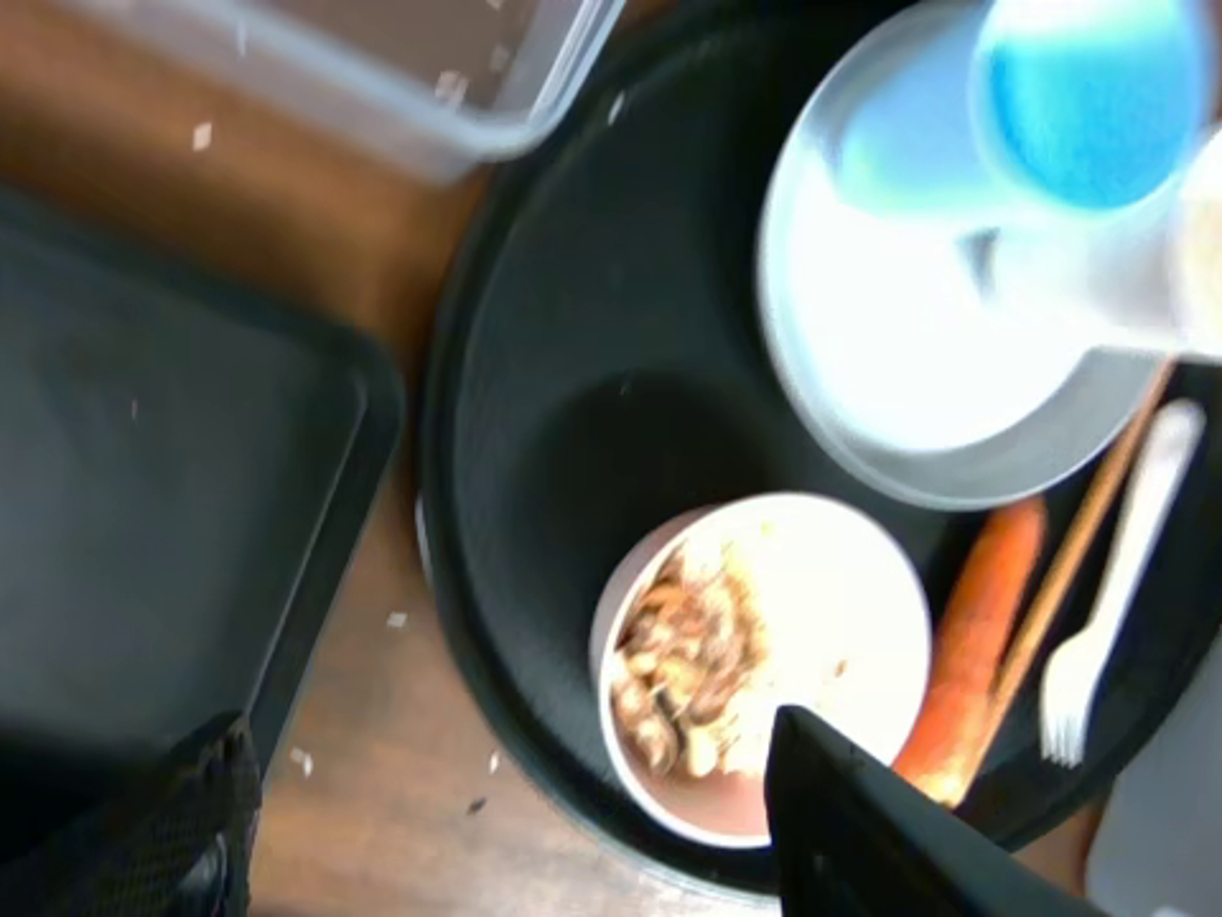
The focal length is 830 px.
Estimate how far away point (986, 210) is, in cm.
25.3
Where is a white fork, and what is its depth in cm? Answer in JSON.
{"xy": [1073, 671], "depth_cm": 35.2}
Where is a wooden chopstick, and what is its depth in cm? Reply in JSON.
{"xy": [1113, 472], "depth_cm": 34.9}
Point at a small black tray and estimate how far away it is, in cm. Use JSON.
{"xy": [49, 444], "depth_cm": 26.1}
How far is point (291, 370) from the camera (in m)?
0.27
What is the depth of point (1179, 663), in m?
0.36
